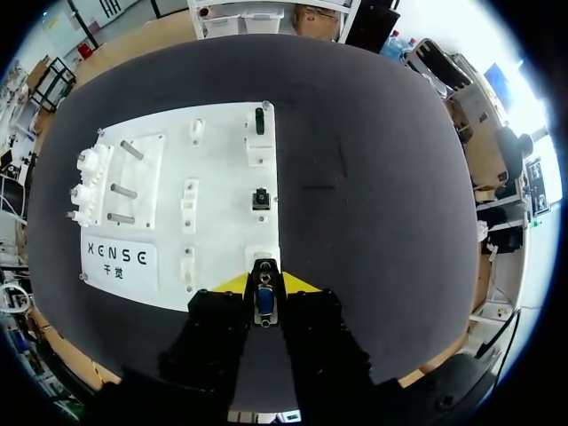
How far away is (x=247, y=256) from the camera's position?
18.5cm

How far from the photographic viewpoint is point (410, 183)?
221 millimetres

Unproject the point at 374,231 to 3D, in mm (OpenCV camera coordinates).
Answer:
(123, 29, 205)

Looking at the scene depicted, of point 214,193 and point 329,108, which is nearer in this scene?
point 214,193

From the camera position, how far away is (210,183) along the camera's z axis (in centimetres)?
19.5

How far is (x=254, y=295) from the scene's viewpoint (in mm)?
102

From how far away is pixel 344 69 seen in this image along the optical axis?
252mm

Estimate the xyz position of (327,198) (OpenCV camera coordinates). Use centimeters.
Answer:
(6.2, -1.0, 20.8)

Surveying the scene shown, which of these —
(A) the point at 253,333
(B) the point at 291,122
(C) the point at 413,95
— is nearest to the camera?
(A) the point at 253,333

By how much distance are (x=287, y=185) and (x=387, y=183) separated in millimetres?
137

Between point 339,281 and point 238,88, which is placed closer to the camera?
point 339,281

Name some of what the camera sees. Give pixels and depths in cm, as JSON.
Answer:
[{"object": "dark slot socket", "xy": [258, 120], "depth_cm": 16.2}, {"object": "black square socket", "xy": [259, 198], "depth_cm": 17.3}, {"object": "small plug", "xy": [264, 301], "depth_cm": 9.8}]

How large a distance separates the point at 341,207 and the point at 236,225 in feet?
0.390

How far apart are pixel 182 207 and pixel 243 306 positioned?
0.143 meters

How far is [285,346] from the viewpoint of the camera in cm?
17.5

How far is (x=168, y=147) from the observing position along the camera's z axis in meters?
0.199

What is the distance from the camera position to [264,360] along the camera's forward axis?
0.170m

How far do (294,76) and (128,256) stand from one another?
1.114 feet
